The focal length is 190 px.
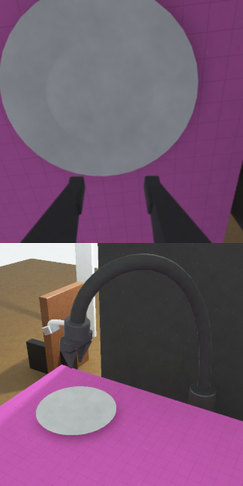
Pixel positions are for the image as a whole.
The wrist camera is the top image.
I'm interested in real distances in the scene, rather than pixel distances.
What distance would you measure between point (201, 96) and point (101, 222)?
28.8 centimetres

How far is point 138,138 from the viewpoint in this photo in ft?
0.910

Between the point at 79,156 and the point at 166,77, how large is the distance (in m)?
0.164

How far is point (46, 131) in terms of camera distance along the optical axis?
259 mm

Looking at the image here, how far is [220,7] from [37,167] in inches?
12.93

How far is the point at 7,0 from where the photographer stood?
0.653ft

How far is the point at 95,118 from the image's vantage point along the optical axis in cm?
26.2

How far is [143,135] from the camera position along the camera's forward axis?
0.903 ft

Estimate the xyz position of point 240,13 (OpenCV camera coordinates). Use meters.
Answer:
(0.136, -0.124, 0.224)

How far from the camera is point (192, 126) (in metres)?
0.284

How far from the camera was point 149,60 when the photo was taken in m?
0.233

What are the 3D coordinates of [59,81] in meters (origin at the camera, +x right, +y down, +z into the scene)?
(-0.078, -0.051, 0.237)

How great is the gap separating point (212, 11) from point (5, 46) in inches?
9.32

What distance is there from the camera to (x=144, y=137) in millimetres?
276

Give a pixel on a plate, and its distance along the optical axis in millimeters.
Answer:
(99, 83), 242 millimeters
